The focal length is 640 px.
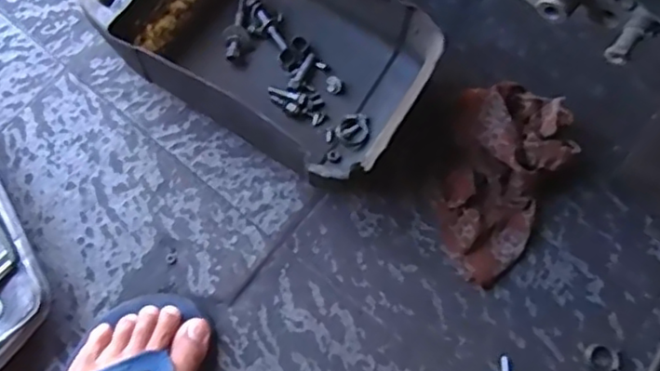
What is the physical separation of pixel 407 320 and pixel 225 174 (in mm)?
221

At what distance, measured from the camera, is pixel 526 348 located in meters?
0.604

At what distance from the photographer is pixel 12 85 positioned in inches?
25.38

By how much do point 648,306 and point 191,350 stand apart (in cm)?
41.4

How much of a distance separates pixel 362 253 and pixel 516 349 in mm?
160

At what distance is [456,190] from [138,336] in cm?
31.8

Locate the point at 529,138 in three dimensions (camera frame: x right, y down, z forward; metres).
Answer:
(0.179, -0.044, 0.590)

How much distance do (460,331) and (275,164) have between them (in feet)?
0.766

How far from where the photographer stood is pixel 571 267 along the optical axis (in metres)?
0.623

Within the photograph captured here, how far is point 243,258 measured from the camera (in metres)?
0.611

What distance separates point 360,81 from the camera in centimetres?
65.6

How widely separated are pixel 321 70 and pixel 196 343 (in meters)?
0.294

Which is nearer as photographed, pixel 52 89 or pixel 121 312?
pixel 121 312

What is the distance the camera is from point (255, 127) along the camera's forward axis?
1.952 feet

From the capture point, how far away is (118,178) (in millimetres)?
624

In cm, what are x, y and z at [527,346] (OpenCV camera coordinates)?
(17.6, 14.3, 60.4)

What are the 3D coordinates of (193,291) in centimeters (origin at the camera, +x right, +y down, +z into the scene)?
(-12.9, 9.9, 60.2)

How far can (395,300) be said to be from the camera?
61.0 centimetres

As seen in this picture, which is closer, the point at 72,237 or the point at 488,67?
the point at 72,237

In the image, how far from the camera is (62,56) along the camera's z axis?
65.5 centimetres
